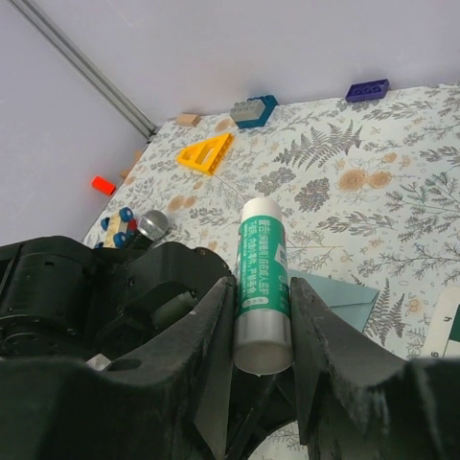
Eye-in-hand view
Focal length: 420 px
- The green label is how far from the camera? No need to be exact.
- Roughly 150 mm.
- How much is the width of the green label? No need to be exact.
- Roughly 17 mm.
